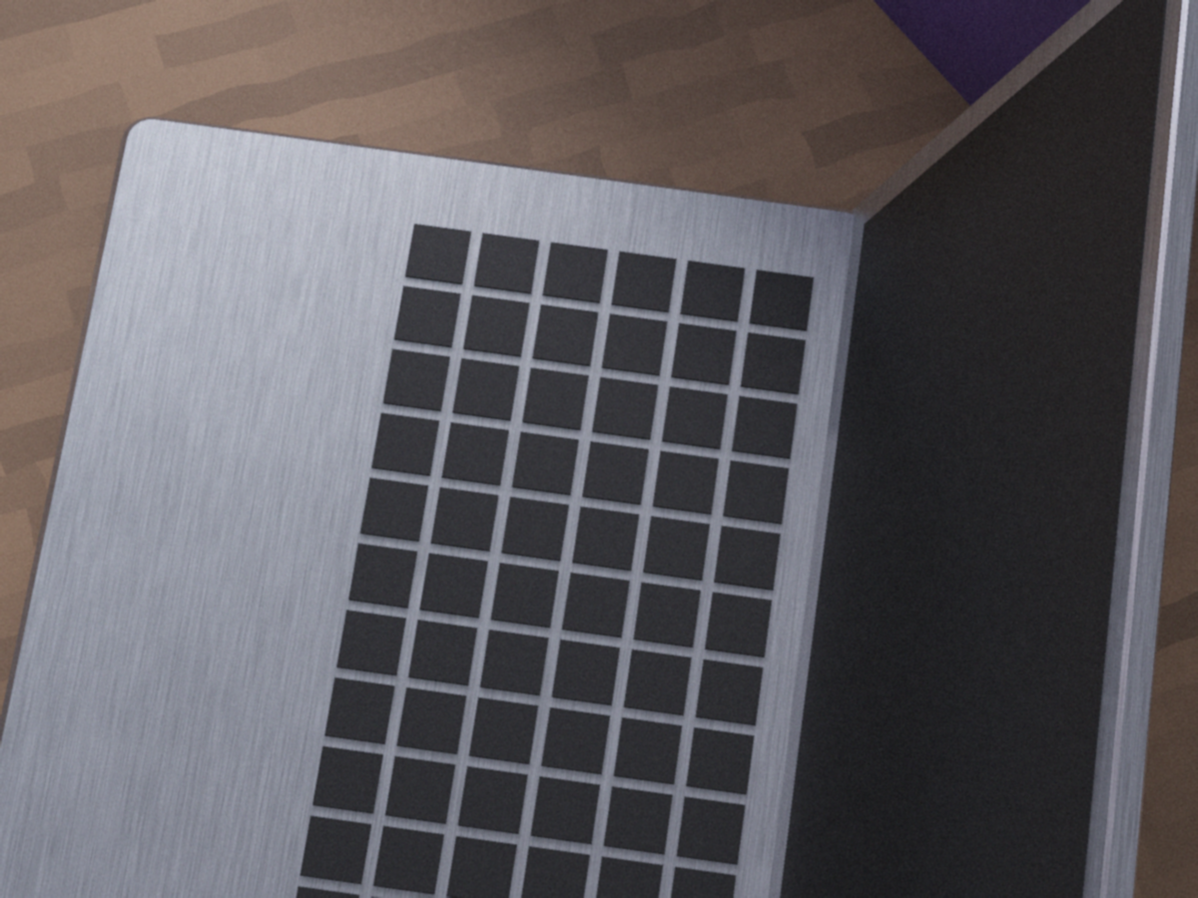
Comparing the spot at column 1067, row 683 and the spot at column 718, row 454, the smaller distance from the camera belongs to the spot at column 1067, row 683.
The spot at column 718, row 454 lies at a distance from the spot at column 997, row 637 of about 160 mm.
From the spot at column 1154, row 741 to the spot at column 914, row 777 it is 125 mm.
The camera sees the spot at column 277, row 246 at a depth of 1035 mm.
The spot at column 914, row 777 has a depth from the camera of 897 mm.
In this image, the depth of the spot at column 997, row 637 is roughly 872 mm.
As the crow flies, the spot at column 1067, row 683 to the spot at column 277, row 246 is 301 mm.
